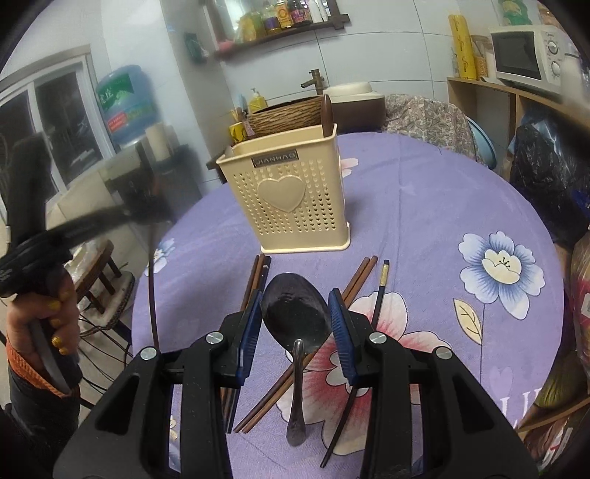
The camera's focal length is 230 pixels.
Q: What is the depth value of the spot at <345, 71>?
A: 37.6 inches
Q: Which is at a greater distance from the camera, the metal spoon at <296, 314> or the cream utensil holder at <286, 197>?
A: The cream utensil holder
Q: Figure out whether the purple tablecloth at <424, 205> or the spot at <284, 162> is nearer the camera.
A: The spot at <284, 162>
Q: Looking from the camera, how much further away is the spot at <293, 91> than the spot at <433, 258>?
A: 33.0 inches
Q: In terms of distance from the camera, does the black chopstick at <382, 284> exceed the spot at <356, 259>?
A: No
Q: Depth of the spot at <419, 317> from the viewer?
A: 7.8 inches
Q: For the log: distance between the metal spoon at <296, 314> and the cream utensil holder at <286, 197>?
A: 7.1 inches
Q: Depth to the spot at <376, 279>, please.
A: 9.9 inches
